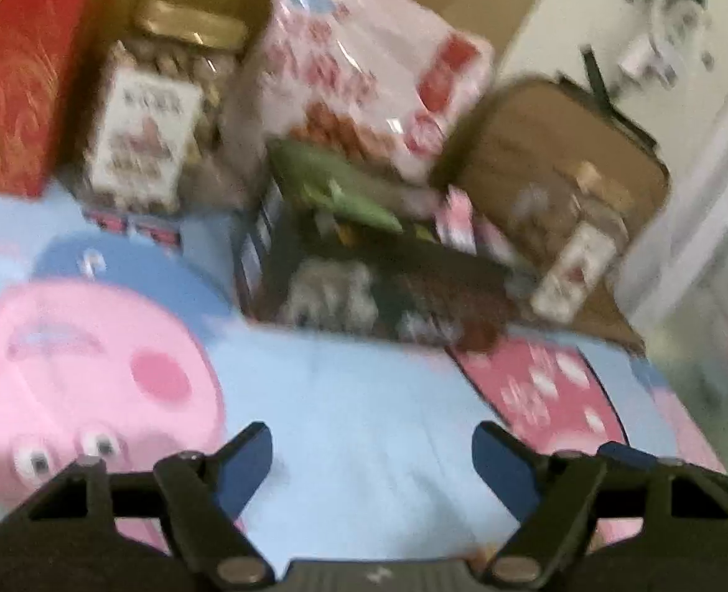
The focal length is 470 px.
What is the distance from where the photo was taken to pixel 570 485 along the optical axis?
0.08m

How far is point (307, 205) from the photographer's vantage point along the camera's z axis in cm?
23.5

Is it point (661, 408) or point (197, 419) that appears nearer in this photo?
point (197, 419)

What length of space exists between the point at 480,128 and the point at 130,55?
0.36m

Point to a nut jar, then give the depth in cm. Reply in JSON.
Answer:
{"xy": [162, 107], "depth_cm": 26.7}

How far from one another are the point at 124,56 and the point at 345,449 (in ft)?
0.90

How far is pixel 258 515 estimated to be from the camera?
171 mm

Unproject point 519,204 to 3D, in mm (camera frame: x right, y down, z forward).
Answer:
(160, -96, 456)

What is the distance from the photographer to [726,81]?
503 millimetres

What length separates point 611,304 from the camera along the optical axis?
0.65m

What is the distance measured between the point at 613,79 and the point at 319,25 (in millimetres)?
375

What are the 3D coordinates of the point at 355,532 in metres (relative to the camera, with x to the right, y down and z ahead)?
(-0.004, 0.102, 0.183)

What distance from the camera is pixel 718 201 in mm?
546

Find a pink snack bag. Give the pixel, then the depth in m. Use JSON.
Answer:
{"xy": [368, 76], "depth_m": 0.350}

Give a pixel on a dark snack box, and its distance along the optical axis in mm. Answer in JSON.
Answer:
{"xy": [368, 281], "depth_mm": 274}

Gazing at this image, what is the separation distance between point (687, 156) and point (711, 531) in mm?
737

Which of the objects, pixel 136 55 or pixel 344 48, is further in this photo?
pixel 344 48

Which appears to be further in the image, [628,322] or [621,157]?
[628,322]

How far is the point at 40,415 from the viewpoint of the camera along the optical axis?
0.15m

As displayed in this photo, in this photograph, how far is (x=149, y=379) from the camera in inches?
7.87
